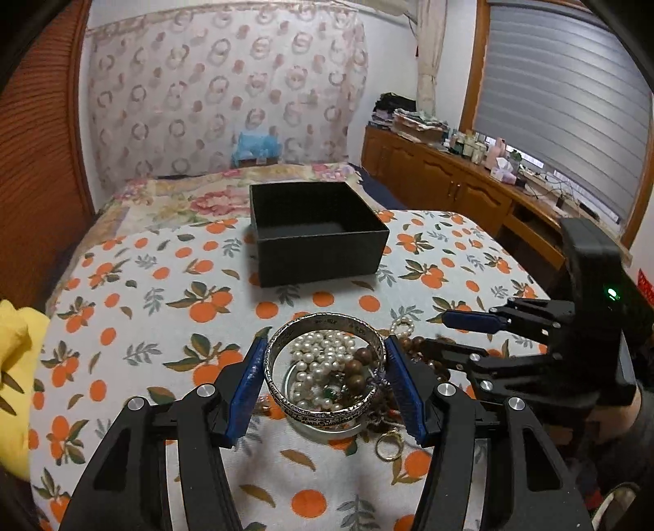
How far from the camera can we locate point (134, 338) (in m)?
0.173

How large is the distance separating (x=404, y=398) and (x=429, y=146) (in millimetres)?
1830

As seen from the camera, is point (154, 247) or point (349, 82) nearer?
point (154, 247)

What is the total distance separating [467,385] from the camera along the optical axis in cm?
18.2

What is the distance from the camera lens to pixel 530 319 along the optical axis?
148 millimetres

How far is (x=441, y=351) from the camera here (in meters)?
0.164

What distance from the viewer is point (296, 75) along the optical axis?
1506mm

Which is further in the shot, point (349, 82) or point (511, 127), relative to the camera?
point (349, 82)

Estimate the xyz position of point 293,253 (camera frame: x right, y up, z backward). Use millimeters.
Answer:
(-29, 22, -221)

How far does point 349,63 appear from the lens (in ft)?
4.991

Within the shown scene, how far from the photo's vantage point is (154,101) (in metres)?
1.188

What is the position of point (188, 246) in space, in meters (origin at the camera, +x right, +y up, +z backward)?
(-0.170, 0.038, -0.274)

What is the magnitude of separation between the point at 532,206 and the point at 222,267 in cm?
134.9

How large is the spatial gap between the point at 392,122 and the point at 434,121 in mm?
388

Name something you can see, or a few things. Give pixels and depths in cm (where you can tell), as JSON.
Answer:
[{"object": "gold ring", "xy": [387, 446]}, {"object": "silver bangle", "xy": [325, 402]}, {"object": "white pearls", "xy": [317, 360]}, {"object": "cloth", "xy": [155, 311], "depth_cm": 19.9}]

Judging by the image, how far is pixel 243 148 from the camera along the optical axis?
68.33 inches

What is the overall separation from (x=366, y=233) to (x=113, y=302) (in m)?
0.274

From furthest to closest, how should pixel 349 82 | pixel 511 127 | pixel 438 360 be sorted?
pixel 349 82, pixel 511 127, pixel 438 360
